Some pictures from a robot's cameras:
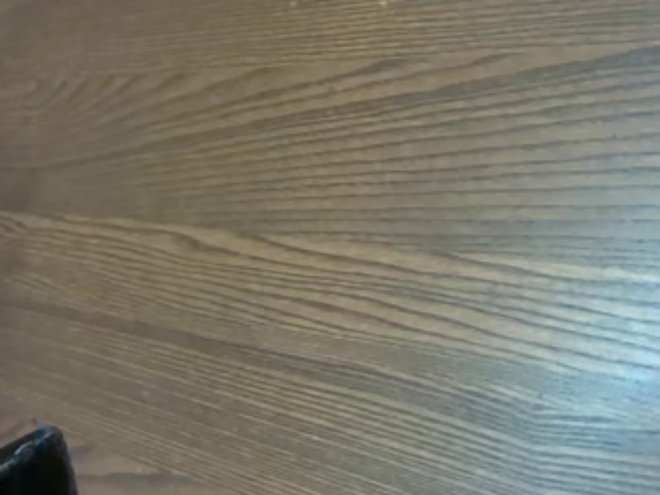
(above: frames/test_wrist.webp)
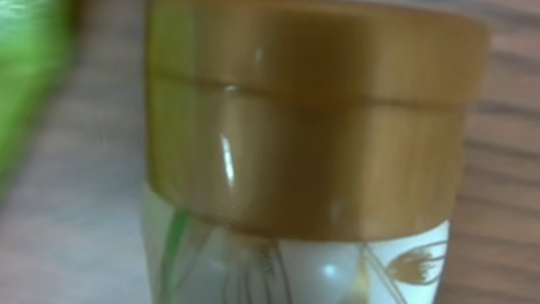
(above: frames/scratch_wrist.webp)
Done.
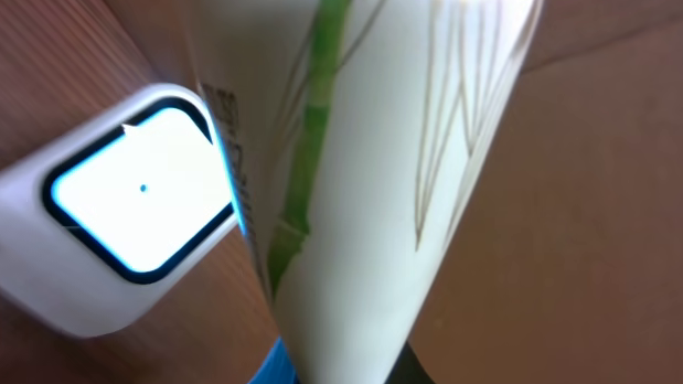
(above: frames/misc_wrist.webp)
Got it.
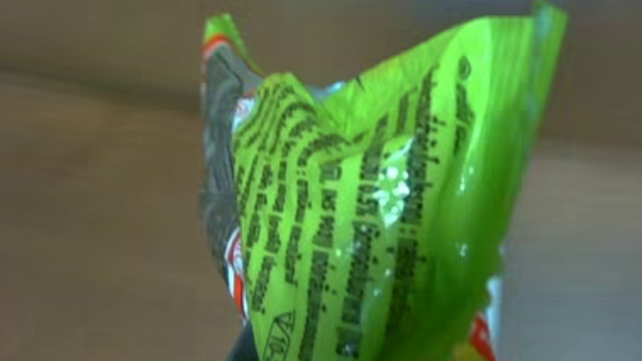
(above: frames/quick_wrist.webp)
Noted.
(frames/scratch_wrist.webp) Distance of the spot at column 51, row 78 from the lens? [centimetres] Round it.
9 cm
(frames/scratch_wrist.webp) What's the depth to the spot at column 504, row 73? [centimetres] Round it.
10 cm
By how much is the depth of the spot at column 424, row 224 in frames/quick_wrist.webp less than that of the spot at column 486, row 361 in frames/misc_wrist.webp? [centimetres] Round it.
27 cm
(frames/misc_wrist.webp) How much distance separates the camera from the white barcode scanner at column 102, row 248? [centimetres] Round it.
17 cm
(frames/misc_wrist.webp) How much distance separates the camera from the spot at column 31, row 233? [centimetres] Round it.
15 cm
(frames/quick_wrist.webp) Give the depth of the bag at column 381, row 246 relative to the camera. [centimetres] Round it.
7 cm
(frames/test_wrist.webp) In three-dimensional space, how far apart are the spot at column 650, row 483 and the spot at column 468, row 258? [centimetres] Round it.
14 cm
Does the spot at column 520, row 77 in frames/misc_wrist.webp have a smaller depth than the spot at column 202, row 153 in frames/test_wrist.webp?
yes
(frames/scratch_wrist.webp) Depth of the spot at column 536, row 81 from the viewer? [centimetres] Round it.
10 cm
